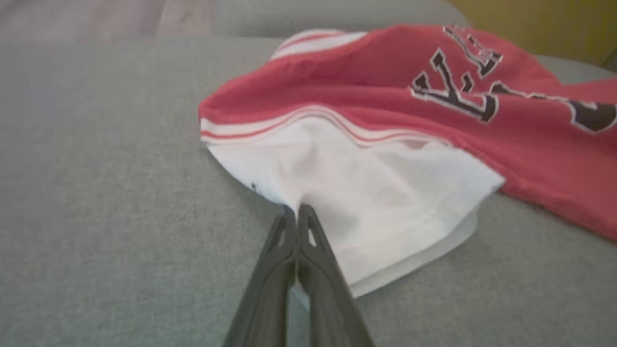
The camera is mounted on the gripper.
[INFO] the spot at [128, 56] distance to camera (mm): 224
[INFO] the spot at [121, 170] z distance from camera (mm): 133
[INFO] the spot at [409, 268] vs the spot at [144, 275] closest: spot at [144, 275]
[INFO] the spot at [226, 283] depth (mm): 105
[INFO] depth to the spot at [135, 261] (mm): 105
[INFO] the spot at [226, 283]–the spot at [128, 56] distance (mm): 226
